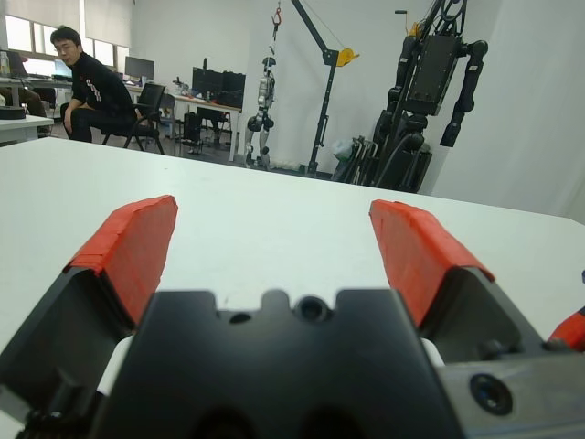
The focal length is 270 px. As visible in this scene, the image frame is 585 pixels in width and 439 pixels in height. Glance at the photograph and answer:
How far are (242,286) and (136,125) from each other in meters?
2.480

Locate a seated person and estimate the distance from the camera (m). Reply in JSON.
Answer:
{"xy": [87, 91], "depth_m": 2.036}

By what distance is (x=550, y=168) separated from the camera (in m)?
2.145

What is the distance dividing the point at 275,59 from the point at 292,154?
3.141 feet

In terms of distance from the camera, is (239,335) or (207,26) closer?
(239,335)

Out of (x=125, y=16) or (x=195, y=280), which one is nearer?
(x=195, y=280)

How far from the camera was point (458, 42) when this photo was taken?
1372 millimetres

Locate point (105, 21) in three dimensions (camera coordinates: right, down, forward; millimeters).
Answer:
(-2464, -3027, 3923)

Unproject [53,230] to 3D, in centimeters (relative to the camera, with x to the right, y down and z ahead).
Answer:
(-23.1, 0.1, 28.5)

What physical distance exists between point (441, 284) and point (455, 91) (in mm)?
2567

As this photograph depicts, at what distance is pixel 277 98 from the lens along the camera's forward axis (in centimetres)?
298.6

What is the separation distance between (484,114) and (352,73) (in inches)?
53.01

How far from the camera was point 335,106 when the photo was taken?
9.842ft

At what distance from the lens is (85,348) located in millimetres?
72

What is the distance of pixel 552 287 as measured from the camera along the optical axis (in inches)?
13.78

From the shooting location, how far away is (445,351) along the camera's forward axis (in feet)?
0.268

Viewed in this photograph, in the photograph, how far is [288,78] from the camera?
112.49 inches

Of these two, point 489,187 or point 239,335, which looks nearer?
point 239,335
